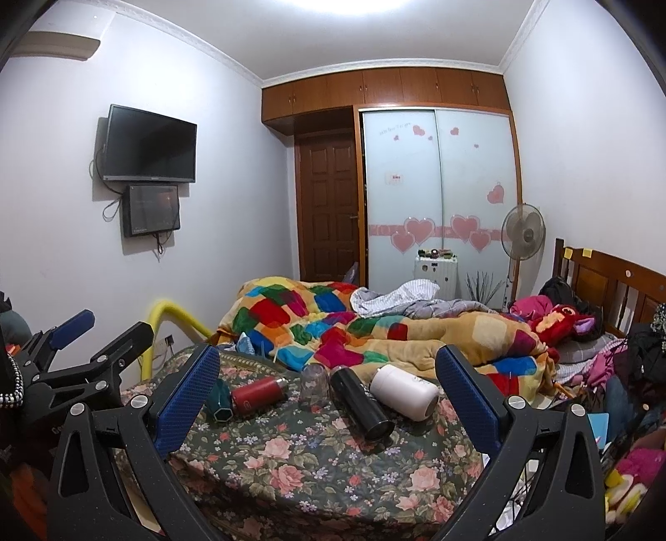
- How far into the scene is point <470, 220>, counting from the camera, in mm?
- Estimated at 2022 mm.
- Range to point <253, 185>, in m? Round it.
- About 2.39 m.
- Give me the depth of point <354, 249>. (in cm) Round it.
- Its depth is about 305 cm.
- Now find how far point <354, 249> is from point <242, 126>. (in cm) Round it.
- Roughly 187 cm.
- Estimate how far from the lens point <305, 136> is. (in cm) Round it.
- About 292 cm from the camera.
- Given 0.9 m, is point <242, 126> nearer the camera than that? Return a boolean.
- False
